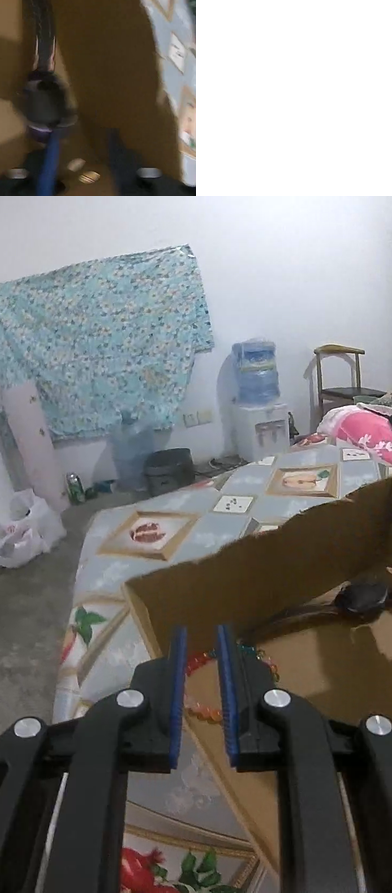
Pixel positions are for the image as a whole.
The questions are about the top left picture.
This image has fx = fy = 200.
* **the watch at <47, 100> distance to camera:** 17.4 centimetres
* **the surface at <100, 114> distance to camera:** 19.5 centimetres
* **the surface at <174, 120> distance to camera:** 14.3 centimetres
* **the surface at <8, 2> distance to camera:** 15.8 centimetres
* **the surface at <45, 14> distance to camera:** 17.6 centimetres
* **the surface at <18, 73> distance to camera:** 16.9 centimetres
